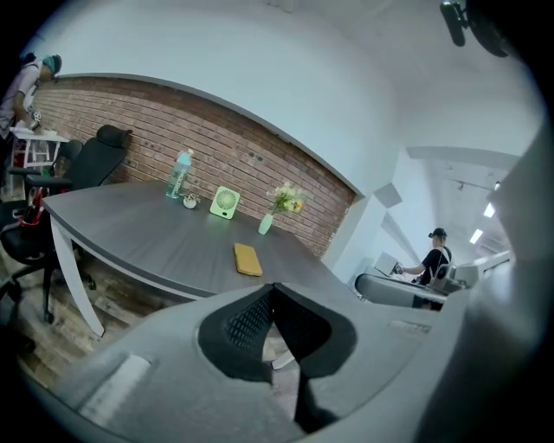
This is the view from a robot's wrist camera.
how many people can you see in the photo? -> two people
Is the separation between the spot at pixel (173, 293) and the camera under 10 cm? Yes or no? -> No.
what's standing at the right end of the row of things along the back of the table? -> it's a vase with flowers in it.
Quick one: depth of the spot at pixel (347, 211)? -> 132.6 cm.
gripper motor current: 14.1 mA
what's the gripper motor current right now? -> 14.1 mA
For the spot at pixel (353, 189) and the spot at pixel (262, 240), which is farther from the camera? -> The spot at pixel (353, 189).
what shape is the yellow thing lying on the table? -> it's a flat rectangle.
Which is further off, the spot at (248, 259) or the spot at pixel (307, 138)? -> The spot at pixel (307, 138).
